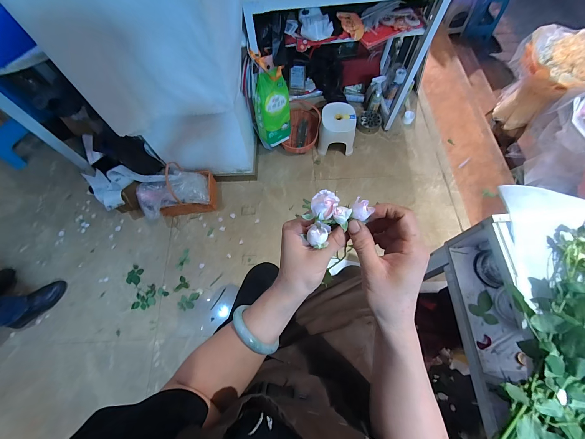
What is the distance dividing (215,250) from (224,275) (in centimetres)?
13.6

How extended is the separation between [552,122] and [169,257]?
211.3cm

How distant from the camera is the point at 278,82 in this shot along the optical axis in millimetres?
1139

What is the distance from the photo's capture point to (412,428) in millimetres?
264

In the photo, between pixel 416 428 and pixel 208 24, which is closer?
pixel 416 428

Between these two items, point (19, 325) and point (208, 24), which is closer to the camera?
point (208, 24)

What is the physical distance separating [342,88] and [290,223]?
1630mm

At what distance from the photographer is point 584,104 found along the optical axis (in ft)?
3.923

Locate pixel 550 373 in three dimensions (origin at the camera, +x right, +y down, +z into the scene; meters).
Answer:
(0.369, 0.220, 0.362)

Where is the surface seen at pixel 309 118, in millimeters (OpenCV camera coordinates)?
(103, -608, 1522)

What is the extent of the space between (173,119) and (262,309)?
0.980 metres

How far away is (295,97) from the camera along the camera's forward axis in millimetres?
1481

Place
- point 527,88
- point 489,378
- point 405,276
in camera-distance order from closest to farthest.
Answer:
1. point 405,276
2. point 489,378
3. point 527,88

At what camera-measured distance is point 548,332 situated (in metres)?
0.395

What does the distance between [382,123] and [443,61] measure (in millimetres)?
963

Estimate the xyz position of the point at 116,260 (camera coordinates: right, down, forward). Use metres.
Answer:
(-0.869, 0.202, 1.253)

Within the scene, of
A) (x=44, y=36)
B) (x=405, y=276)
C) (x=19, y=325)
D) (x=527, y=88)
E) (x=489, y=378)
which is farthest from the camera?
(x=527, y=88)

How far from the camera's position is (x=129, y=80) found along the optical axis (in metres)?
0.833

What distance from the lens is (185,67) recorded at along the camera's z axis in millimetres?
841

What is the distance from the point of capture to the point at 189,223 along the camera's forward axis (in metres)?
1.335

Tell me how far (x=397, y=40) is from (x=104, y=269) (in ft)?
6.646

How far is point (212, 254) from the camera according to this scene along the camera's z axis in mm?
1269

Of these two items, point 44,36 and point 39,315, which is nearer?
point 44,36
